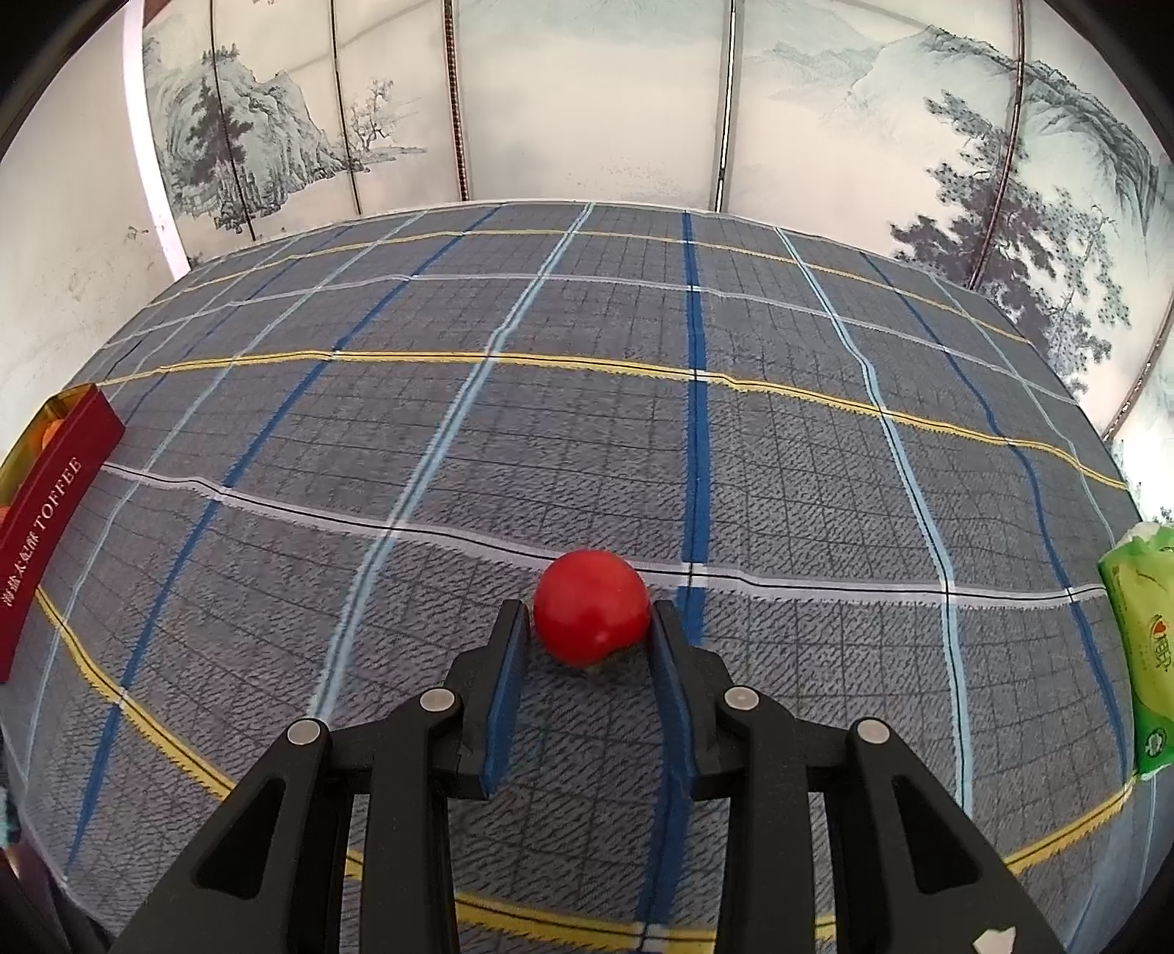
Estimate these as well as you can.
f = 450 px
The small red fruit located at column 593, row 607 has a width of 29 mm.
